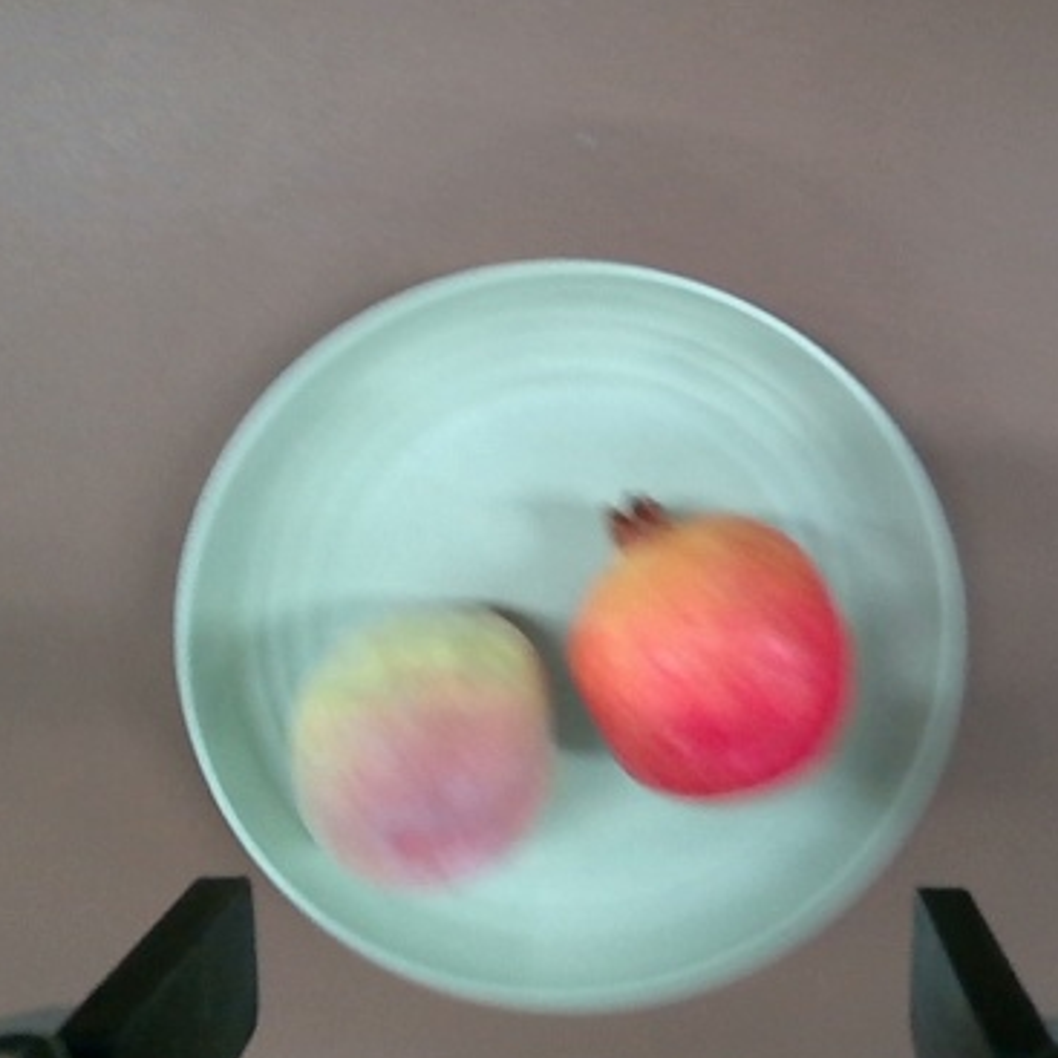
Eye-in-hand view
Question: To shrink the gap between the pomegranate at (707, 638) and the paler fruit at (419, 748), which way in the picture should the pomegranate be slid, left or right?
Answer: left

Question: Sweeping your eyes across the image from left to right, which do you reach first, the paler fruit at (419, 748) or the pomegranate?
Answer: the paler fruit

